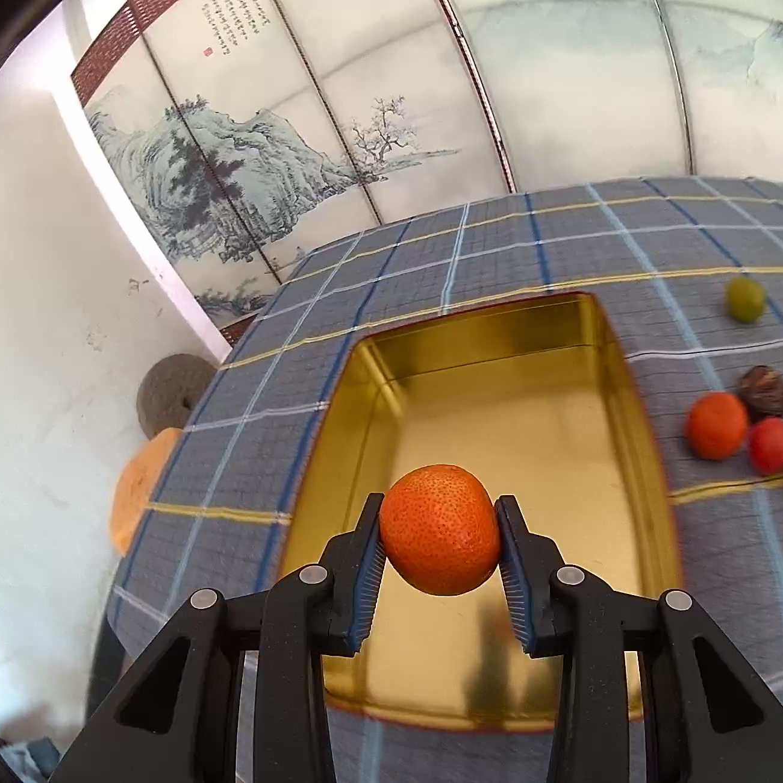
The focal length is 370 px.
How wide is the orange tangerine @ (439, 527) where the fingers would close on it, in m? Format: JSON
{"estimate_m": 0.032}
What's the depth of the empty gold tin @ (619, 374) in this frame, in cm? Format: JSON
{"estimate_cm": 18.7}
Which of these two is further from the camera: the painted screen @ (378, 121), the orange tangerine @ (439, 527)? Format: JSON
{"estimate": "painted screen"}
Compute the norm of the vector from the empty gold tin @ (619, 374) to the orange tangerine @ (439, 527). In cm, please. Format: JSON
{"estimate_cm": 14.7}
